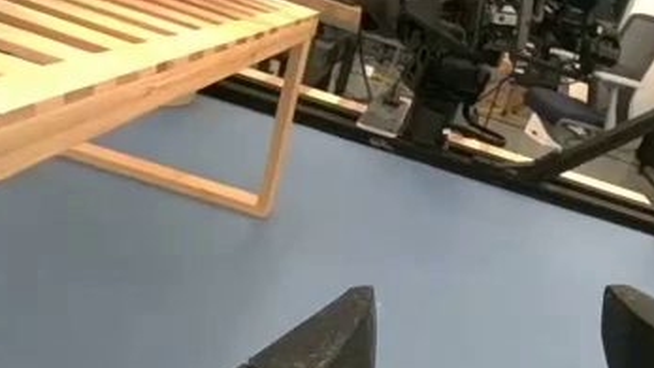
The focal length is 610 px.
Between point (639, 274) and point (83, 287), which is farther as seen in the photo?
point (639, 274)

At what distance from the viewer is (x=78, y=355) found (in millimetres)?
346

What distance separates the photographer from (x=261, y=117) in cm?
80.7

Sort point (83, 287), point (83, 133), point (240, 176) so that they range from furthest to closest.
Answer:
point (240, 176) → point (83, 287) → point (83, 133)

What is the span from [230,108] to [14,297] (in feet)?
1.50

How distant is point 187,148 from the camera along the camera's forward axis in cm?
65.2

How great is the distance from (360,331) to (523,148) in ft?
2.59

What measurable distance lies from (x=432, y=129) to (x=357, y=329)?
697 millimetres

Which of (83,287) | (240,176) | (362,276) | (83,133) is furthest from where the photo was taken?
(240,176)

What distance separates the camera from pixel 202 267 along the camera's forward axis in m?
0.45

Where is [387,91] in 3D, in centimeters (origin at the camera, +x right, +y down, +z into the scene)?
(8.5, -12.6, 83.8)

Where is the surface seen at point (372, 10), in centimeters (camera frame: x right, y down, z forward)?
(4.6, -16.9, 60.3)

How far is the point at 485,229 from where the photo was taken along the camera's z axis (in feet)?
2.12

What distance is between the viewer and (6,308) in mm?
370

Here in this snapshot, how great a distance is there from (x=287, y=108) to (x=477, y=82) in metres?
0.33

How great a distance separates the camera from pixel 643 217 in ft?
2.57

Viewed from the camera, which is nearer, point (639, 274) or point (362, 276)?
point (362, 276)

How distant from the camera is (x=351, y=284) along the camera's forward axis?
0.48m

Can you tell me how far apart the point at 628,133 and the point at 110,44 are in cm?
70.3

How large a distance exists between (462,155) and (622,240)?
0.23m

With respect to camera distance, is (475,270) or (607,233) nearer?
(475,270)

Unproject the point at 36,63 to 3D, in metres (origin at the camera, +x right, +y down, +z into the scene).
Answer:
(-0.089, -0.038, 0.211)

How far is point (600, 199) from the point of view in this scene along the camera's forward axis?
79.7cm
